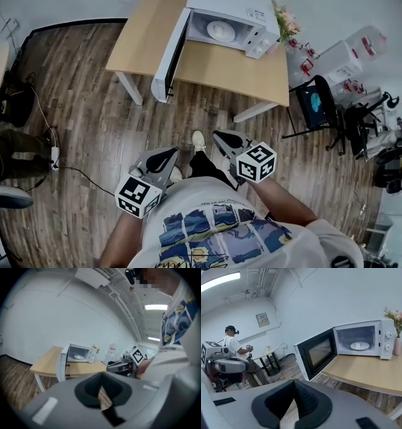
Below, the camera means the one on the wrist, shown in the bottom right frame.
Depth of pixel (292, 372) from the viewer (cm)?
171.8 centimetres.

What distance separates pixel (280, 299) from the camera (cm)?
199.5 centimetres.

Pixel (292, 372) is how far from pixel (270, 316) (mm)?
2484 millimetres.

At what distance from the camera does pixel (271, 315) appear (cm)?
254.4 centimetres.

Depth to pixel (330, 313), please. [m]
1.110 metres.

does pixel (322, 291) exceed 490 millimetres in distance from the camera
Yes.

